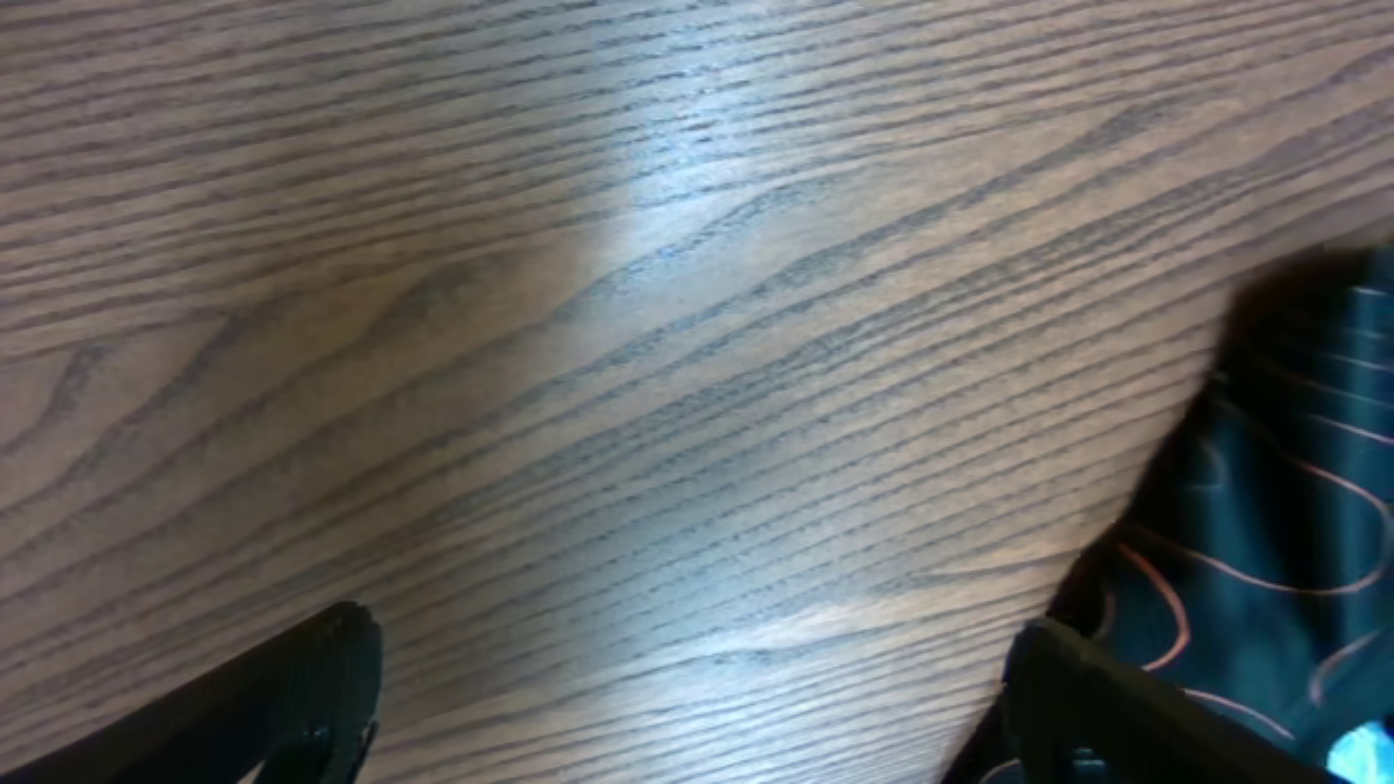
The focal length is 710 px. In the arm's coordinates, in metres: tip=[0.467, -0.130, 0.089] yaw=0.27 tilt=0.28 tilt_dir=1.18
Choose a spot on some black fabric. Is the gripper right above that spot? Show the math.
Black fabric: at (1231, 589)
Spot straight below the gripper: (633, 437)
Offset right in the image ≈ 0.179 m
Offset up in the image ≈ -0.051 m
Image right, in the arm's axes = (cos(yaw), sin(yaw)) = (cos(0.27), sin(0.27)) = (0.964, 0.267)
Image up, in the arm's axes = (-sin(yaw), cos(yaw)) = (-0.267, 0.964)
Move = offset right · image right + offset up · image up = 0.179 · (0.964, 0.267) + (-0.051) · (-0.267, 0.964) = (0.186, -0.001) m
Goal = tip + move = (0.467, -0.130) + (0.186, -0.001) = (0.653, -0.131) m
Length of the move = √(0.186² + (-0.001)²) = 0.186 m
Lined up (within 0.02 m)? 0.186 ≥ 0.02, so no
